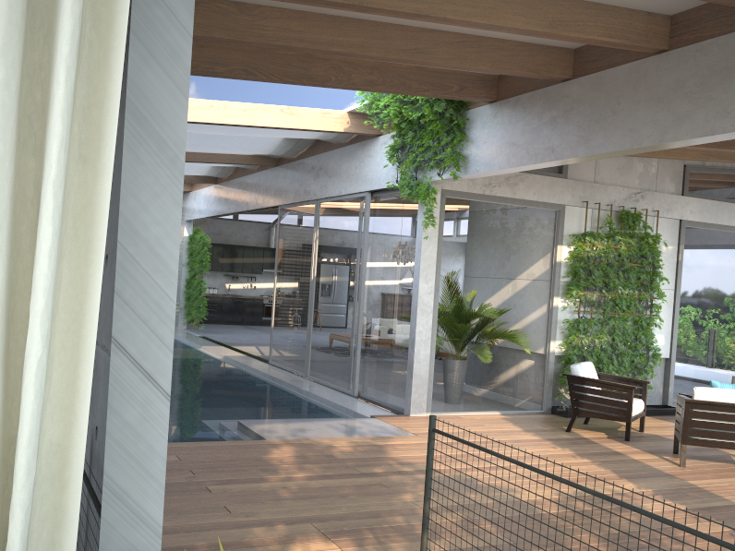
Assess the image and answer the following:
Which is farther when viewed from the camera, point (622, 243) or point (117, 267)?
point (622, 243)

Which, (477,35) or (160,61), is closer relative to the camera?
(160,61)

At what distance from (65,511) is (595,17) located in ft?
17.1

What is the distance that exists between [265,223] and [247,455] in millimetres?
17956

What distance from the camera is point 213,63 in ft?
23.0

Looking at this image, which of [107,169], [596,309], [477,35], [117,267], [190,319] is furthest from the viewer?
[190,319]

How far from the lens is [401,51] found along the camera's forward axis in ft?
21.1

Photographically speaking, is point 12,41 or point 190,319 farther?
point 190,319

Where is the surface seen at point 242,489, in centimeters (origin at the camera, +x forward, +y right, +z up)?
(580, -89, -152)

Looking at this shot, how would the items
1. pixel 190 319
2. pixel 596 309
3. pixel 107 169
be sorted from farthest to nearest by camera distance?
pixel 190 319, pixel 596 309, pixel 107 169

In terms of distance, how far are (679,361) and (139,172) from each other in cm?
1064

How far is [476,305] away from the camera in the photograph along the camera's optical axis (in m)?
9.81

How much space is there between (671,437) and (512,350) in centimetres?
210

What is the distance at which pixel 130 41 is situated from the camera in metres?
1.84

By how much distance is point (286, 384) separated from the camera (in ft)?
39.1

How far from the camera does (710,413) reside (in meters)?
7.42

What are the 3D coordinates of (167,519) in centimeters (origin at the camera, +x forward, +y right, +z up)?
(502, -122, -149)

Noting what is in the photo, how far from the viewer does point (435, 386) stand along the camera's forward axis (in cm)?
961

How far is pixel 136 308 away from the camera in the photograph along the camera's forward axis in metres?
1.86

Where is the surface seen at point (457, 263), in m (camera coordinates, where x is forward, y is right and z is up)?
(9.68, 1.07, 0.14)

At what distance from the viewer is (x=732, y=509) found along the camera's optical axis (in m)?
6.06

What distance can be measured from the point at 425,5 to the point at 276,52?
2.32 metres

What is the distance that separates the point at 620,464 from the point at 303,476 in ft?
10.00
